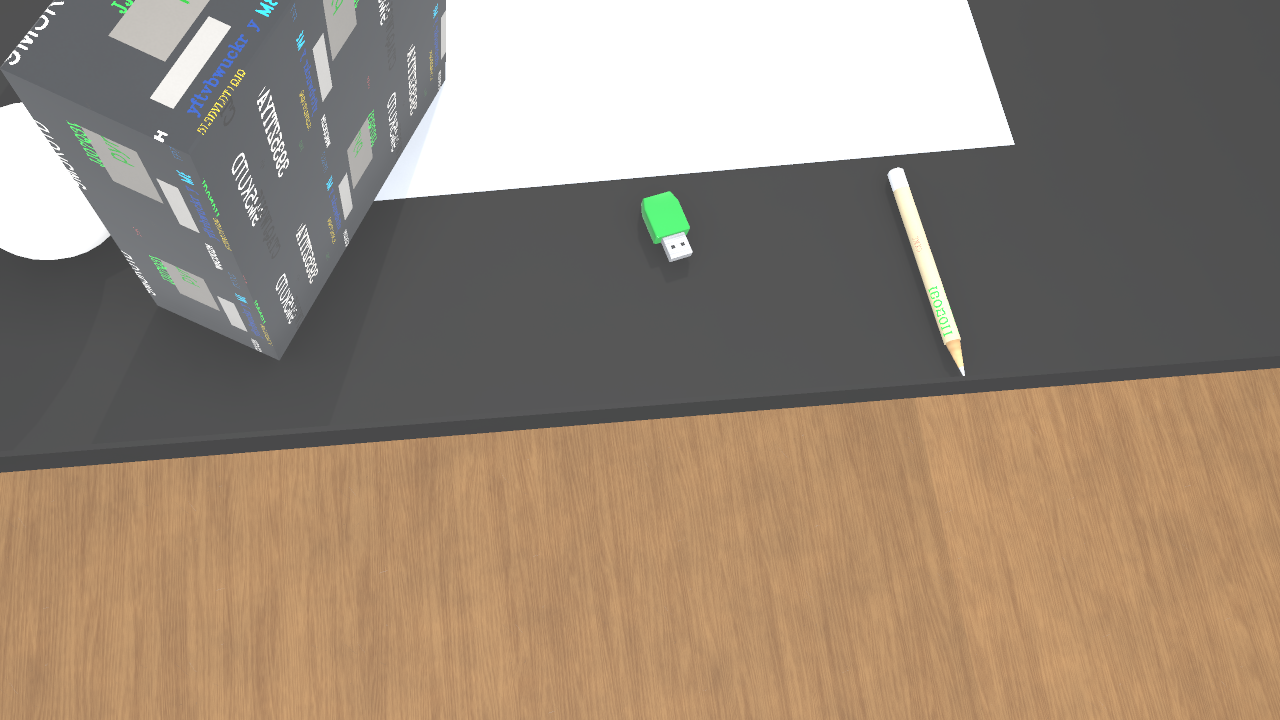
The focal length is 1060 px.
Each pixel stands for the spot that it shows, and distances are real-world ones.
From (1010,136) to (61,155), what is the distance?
470mm

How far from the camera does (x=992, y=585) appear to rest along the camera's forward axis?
1365 millimetres

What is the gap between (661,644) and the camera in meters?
1.268

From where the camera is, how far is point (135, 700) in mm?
1151

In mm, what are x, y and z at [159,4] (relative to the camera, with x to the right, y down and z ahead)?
(-146, -108, 323)

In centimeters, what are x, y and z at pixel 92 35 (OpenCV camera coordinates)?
(-16.2, -9.6, 31.6)

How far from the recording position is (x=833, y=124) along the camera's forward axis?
1.892 ft

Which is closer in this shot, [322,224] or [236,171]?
[236,171]

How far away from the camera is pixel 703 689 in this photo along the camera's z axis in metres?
1.260

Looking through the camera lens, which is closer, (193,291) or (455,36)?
(193,291)

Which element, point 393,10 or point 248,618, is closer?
point 393,10

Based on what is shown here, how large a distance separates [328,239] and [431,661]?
0.850 metres

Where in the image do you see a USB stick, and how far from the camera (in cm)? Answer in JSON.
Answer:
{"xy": [667, 224], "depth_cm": 53.0}

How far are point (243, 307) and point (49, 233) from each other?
89mm

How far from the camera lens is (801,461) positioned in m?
1.375

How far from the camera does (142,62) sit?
1.035 ft

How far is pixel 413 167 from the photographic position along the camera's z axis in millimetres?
525

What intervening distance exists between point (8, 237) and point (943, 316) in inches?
16.80
